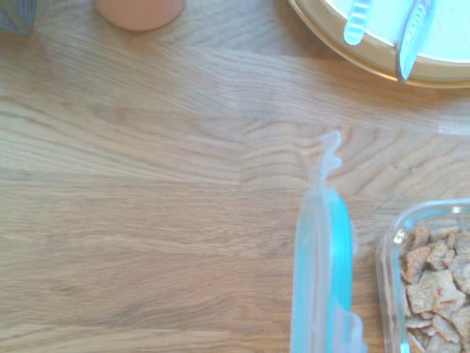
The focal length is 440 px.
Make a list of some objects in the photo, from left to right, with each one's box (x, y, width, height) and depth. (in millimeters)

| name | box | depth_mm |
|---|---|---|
| white plate | [289, 0, 181, 88] | 300 |
| silver knife | [344, 0, 29, 46] | 297 |
| glass container of cereal | [376, 199, 94, 154] | 301 |
| silver knife | [396, 0, 39, 82] | 293 |

